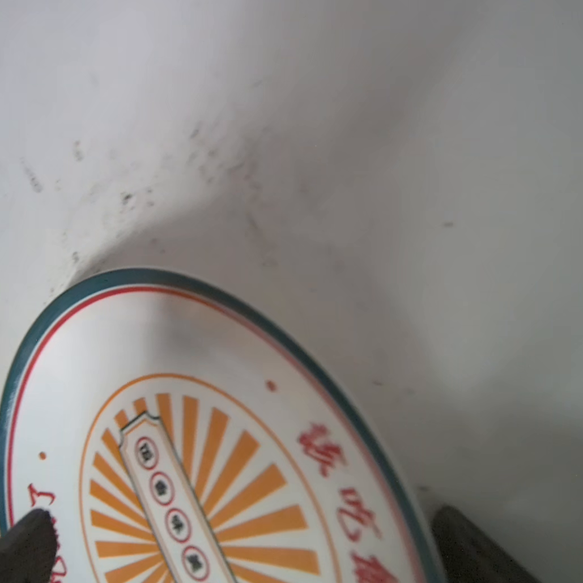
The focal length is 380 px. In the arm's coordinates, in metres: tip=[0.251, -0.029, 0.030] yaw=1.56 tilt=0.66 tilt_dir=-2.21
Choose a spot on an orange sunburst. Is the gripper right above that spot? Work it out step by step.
Orange sunburst: pixel (217, 475)
Spot straight below the gripper: (271, 499)
Offset right in the picture: about -0.019 m
Offset up in the picture: about 0.001 m
Picture right, in the arm's axes = (cos(yaw), sin(yaw)) = (cos(1.56), sin(1.56)) = (0.011, 1.000)
Picture up, in the arm's axes = (-sin(yaw), cos(yaw)) = (-1.000, 0.011)
Move = offset right * picture right + offset up * picture up = -0.019 * (0.011, 1.000) + 0.001 * (-1.000, 0.011) = (-0.001, -0.019) m
Target = tip + move = (0.251, -0.029) + (-0.001, -0.019) = (0.250, -0.048) m
Distance to move = sqrt((-0.001)^2 + (-0.019)^2) = 0.019 m
Lined up (within 0.02 m)? 0.019 < 0.02, so yes
